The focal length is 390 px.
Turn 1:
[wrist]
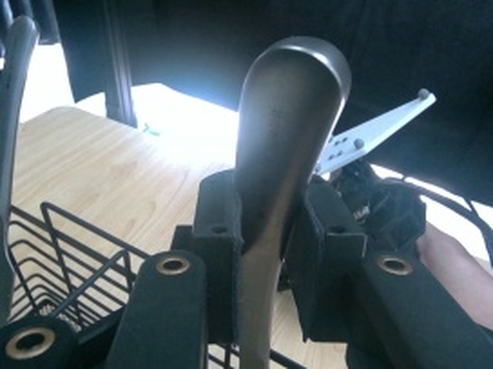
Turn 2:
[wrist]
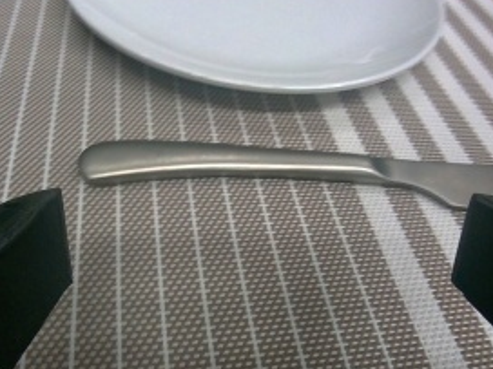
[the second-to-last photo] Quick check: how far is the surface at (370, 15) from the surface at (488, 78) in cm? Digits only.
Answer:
32.5
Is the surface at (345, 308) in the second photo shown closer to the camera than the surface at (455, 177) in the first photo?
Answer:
Yes.
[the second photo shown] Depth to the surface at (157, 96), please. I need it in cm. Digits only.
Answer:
17.1
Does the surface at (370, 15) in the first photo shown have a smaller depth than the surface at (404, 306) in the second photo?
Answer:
No.
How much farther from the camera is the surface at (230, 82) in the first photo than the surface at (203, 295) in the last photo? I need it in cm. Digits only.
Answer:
128.1
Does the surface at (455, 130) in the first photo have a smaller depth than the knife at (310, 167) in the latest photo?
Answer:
No.
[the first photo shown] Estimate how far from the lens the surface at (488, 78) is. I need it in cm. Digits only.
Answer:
97.6
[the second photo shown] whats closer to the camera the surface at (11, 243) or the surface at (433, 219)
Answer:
surface at (11, 243)
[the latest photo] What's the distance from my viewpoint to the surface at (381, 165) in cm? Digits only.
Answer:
16.3
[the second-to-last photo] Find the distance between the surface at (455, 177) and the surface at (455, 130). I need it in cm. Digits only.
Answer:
14.8
